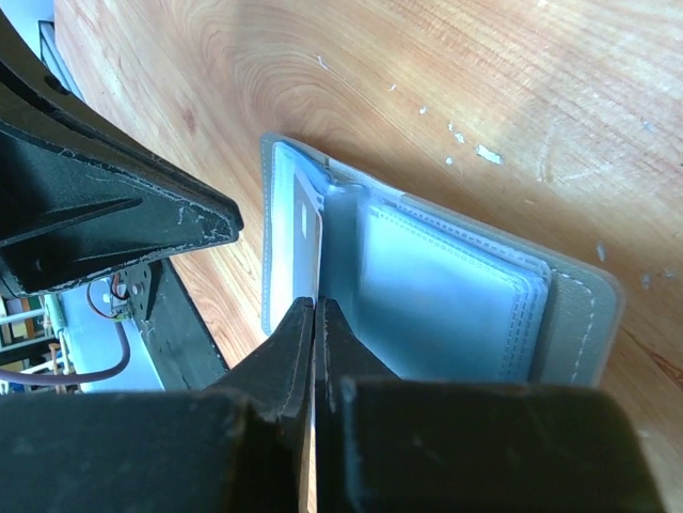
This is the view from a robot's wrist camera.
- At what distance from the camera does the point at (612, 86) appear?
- Its depth is about 10.4 centimeters.
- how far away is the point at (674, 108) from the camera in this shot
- Looks like 9.6 centimeters.
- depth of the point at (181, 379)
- Around 35.0 centimeters.
